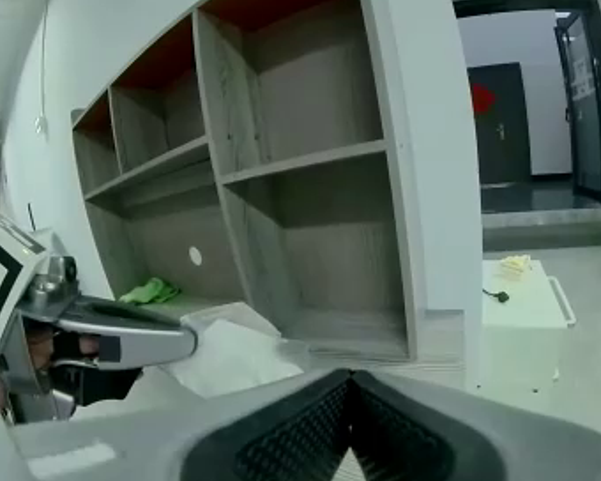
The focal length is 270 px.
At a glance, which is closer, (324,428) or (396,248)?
(324,428)

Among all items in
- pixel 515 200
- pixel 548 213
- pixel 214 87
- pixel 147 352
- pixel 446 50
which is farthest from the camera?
pixel 515 200

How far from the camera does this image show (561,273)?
1.424 metres

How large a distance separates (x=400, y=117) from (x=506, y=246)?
2588 millimetres

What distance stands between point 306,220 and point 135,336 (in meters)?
0.350

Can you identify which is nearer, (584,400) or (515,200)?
(584,400)

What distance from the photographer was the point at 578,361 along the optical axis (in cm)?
74.9

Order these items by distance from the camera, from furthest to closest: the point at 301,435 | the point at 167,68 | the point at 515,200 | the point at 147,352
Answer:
1. the point at 515,200
2. the point at 167,68
3. the point at 147,352
4. the point at 301,435

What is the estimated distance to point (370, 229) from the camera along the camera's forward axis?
428mm

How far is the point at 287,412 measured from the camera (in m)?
0.073

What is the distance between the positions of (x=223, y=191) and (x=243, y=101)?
163 mm

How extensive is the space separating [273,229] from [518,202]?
3225 millimetres

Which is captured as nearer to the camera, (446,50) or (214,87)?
(446,50)

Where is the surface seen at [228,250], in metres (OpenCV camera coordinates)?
(-0.163, 0.022, 0.616)

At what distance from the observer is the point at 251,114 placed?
44.3 cm

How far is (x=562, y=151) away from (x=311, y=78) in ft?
13.333

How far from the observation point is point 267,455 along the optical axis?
0.197 feet

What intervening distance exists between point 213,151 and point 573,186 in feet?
13.602

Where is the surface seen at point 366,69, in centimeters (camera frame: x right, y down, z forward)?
(9.0, -25.8, 35.3)

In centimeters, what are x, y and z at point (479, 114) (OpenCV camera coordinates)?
(254.8, -190.4, 311.8)

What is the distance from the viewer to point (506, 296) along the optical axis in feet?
2.011

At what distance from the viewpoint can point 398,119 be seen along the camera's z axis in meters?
0.272

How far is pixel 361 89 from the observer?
36.6 cm
